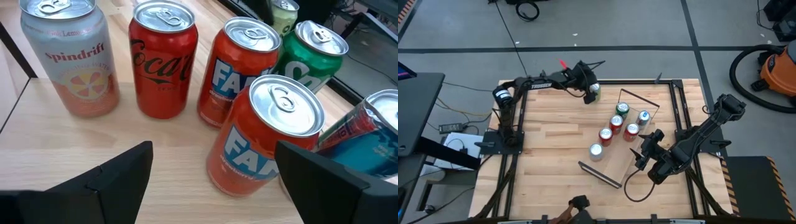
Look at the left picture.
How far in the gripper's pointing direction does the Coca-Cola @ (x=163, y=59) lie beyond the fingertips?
About 8.8 cm
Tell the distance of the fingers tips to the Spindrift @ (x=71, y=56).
About 14.7 cm
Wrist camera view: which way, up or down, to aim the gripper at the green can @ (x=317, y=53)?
Up
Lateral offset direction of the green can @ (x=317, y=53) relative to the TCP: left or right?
Right
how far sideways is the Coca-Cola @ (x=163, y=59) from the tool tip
4.1 cm left
